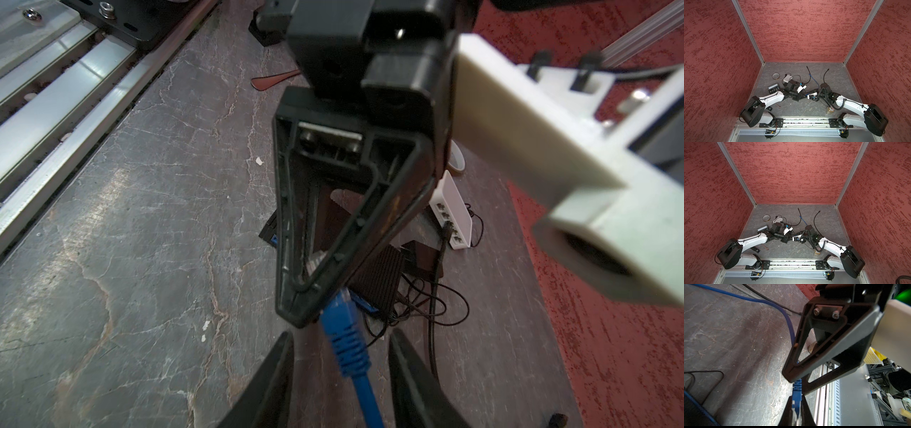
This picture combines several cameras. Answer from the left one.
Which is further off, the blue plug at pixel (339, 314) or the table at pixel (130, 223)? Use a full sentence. Of the two, the blue plug at pixel (339, 314) and the table at pixel (130, 223), the farther is the table.
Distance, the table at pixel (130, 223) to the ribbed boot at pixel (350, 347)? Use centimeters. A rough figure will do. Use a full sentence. A string stretched from the table at pixel (130, 223) to the ribbed boot at pixel (350, 347) would measure 19cm.
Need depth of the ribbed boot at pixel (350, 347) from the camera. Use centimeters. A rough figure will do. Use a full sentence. From the viewpoint of this photo, the ribbed boot at pixel (350, 347) is 9cm away.
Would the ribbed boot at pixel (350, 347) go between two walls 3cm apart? yes
